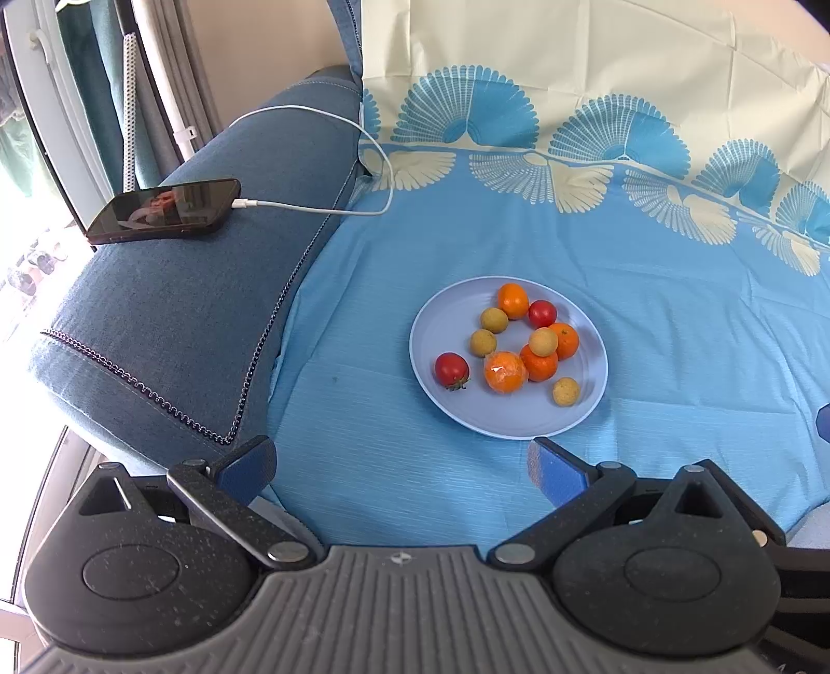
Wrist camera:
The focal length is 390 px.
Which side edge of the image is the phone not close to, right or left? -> right
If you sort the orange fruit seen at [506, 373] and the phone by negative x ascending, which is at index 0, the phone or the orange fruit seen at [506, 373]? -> the orange fruit
